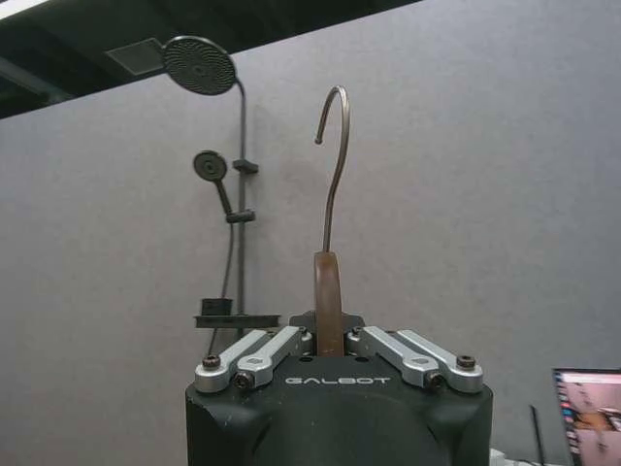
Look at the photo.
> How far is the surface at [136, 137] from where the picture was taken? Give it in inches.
65
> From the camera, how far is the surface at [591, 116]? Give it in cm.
105
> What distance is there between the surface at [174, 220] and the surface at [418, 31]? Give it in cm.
113
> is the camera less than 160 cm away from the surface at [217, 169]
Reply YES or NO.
YES.
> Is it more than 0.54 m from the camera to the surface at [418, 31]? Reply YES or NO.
YES.
